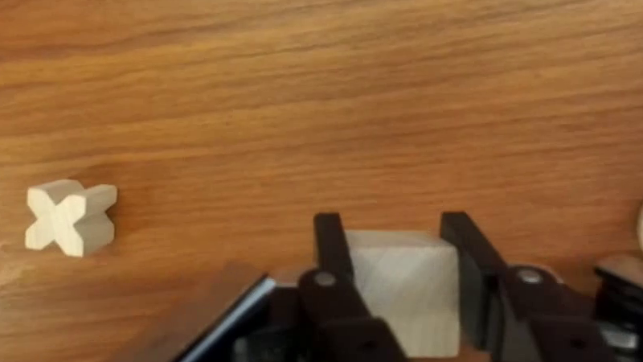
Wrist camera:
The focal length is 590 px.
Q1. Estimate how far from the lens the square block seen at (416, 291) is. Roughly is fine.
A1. Depth: 155 mm.

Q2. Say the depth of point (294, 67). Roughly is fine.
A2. 222 mm, roughly.

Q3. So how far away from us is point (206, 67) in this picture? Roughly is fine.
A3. Point (206, 67) sits about 228 mm away.

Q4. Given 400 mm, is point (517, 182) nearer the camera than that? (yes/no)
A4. Yes

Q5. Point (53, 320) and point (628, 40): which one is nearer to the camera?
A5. Closer: point (628, 40)

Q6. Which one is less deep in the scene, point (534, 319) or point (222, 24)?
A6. Pretty sure it's point (534, 319).

